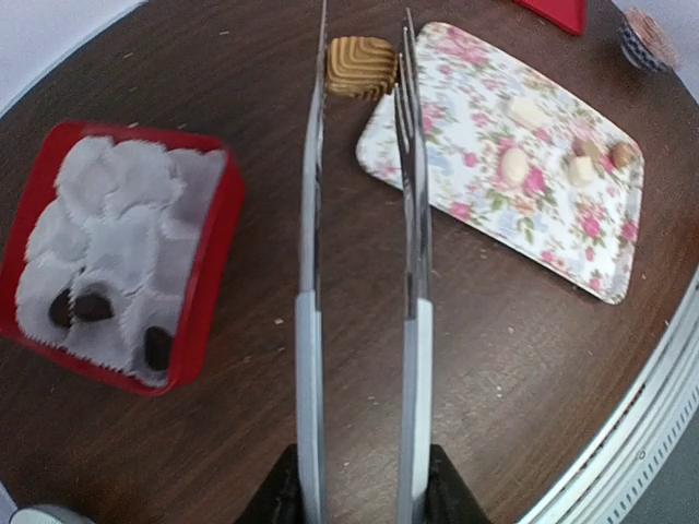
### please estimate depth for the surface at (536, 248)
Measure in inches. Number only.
12.3

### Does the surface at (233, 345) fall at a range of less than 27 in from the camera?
yes

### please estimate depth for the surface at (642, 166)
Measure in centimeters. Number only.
33.1

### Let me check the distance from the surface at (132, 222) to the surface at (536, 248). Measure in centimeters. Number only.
35.0

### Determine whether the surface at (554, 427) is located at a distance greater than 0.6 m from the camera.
no

